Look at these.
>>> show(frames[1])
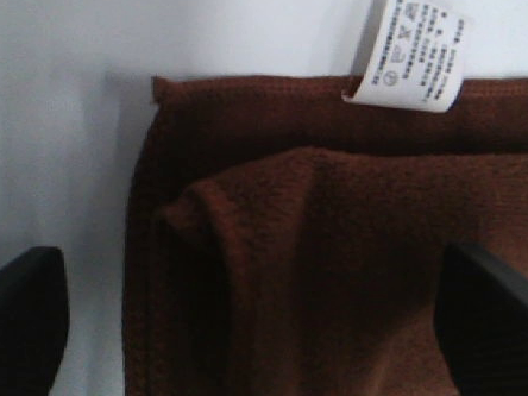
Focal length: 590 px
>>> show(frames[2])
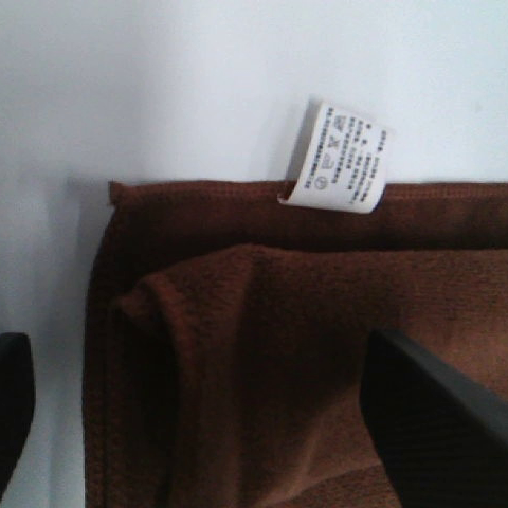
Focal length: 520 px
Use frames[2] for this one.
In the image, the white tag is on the right.
